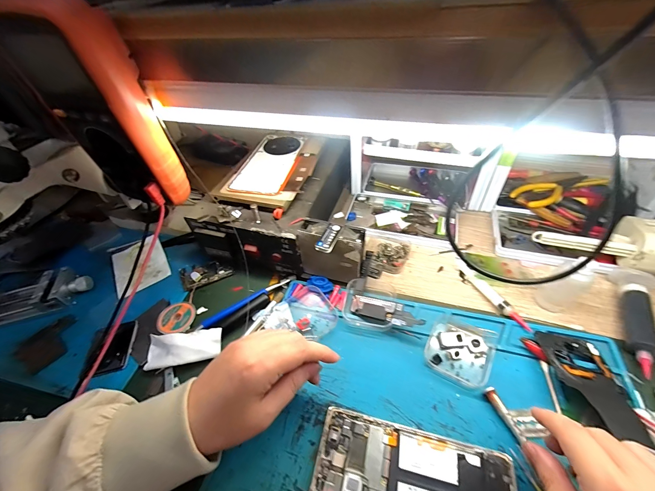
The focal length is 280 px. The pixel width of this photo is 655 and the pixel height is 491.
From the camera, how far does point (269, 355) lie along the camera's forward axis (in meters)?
0.230

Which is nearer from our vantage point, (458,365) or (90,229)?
(458,365)

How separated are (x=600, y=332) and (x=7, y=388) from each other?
0.717m

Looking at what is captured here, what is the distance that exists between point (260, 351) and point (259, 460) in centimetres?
11.5

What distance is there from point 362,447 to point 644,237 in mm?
398

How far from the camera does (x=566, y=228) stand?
412 mm

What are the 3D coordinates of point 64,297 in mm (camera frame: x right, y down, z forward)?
(-362, 71, 385)

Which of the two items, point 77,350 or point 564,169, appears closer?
point 77,350

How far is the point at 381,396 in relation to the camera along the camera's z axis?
0.950 ft

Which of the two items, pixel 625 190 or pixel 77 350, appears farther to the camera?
pixel 625 190

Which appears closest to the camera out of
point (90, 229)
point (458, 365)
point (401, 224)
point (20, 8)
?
point (20, 8)

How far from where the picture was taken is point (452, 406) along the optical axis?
0.912 feet

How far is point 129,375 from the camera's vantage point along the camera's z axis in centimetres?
32.5

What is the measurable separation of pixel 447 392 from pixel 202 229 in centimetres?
35.5

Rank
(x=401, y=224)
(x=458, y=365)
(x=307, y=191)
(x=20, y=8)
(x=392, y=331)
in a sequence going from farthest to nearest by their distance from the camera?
(x=401, y=224) > (x=307, y=191) > (x=392, y=331) > (x=458, y=365) > (x=20, y=8)

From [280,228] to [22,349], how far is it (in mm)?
346

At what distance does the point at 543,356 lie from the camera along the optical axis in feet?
0.960

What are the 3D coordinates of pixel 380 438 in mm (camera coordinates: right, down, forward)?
(49, 179, 259)

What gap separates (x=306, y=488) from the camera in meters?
0.243

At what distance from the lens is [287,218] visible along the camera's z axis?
14.39 inches

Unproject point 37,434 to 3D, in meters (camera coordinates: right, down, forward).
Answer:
(-0.224, 0.145, 0.215)

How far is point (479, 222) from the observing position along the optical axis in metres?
0.459
